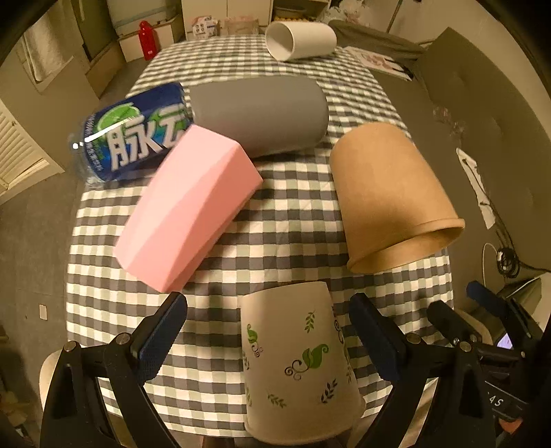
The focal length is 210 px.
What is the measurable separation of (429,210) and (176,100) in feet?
0.579

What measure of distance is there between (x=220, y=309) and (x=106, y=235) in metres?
0.121

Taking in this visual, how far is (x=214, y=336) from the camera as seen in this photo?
135mm

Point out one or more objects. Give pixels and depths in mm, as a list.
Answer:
- checkered table (275,241): 160 mm
- grey cylinder (258,113): 124 mm
- blue bottle (134,134): 123 mm
- pink box (189,210): 108 mm
- brown paper cup (389,193): 99 mm

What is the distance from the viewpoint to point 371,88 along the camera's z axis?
24.0 cm

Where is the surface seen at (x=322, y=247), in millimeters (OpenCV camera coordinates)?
(43, 9, 161)

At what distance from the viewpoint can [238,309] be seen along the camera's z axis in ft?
0.468

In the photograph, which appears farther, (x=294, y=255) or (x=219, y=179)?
(x=294, y=255)

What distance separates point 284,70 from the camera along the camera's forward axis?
0.234 meters

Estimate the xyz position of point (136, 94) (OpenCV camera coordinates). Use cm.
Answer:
(-10.8, -11.6, 12.0)

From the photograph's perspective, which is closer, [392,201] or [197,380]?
[392,201]

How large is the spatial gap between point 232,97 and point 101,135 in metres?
0.104

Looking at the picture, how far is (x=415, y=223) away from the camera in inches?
3.34

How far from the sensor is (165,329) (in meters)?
0.081

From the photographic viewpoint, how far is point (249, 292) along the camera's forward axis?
147mm

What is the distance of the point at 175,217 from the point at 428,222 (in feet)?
0.426

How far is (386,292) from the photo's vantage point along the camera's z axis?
153 mm
